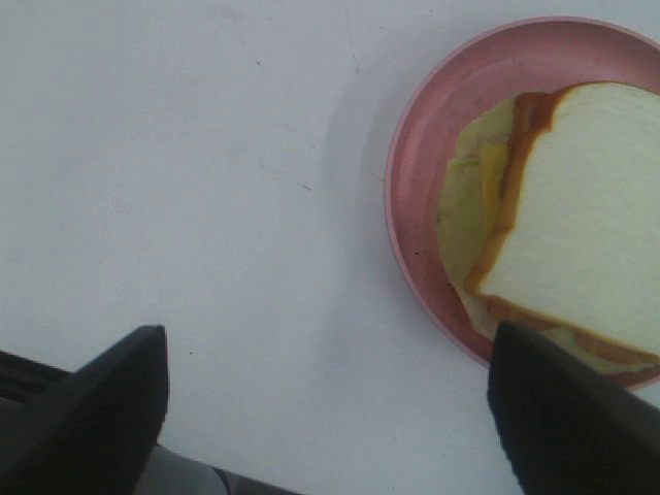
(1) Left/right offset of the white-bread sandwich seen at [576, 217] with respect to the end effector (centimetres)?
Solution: 12.7 cm to the right
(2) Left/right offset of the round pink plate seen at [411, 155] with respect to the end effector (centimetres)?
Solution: 5.2 cm to the right
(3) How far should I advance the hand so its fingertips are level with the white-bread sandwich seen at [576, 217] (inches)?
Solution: 5.6 in
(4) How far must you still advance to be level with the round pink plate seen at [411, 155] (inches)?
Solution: 7.8 in
